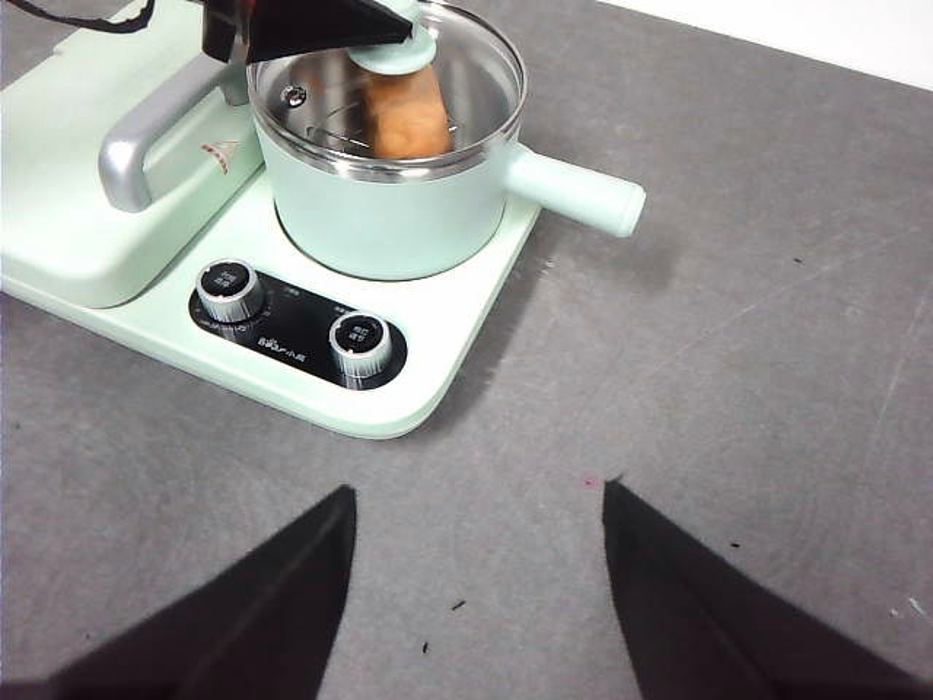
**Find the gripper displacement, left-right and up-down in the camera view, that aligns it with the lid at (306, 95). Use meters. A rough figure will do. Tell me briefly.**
About 0.10 m left and 0.07 m up.

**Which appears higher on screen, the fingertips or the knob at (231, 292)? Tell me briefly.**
In the photo, the knob at (231, 292) appears higher than the fingertips.

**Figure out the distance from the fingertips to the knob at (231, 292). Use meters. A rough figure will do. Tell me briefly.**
0.29 m in a straight line.

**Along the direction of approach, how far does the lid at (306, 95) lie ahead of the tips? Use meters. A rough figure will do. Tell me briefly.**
Roughly 0.32 m ahead of the tips.

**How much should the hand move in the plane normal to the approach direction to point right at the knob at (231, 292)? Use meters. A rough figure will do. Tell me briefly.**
The gripper should go 0.14 m left and 0.03 m down.

